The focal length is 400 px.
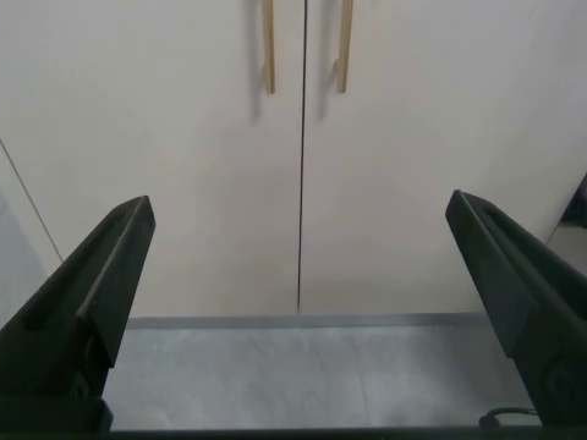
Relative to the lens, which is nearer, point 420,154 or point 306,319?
point 420,154

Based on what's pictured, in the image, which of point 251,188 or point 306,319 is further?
point 306,319

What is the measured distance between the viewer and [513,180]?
0.592 meters

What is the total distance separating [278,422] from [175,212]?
0.439 metres

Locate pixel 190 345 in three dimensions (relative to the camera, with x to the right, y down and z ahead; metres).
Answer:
(-0.225, 0.273, 0.848)

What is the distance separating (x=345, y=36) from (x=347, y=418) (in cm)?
65.3

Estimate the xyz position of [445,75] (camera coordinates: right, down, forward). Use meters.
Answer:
(0.183, -0.175, 0.488)

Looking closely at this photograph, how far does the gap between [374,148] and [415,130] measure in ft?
0.185

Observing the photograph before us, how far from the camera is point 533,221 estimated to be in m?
0.643

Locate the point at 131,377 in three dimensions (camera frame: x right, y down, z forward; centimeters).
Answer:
(-33.4, 32.4, 79.3)

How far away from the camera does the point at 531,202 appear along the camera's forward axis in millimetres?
619

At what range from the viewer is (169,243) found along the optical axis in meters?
0.643

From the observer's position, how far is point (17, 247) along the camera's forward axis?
59.2cm

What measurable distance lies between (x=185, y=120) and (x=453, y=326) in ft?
2.362

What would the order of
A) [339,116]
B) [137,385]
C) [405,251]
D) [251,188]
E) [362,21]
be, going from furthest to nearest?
1. [137,385]
2. [405,251]
3. [251,188]
4. [339,116]
5. [362,21]

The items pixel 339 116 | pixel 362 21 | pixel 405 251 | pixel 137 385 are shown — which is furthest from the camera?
pixel 137 385

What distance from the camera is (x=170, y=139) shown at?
52.6 centimetres

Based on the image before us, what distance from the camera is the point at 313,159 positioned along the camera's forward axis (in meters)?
0.558

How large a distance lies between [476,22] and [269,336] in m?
0.682

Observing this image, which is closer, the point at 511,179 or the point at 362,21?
the point at 362,21

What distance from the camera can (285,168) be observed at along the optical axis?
22.24 inches

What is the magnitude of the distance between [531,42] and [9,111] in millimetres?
640

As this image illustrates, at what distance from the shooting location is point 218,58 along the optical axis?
46.2 centimetres
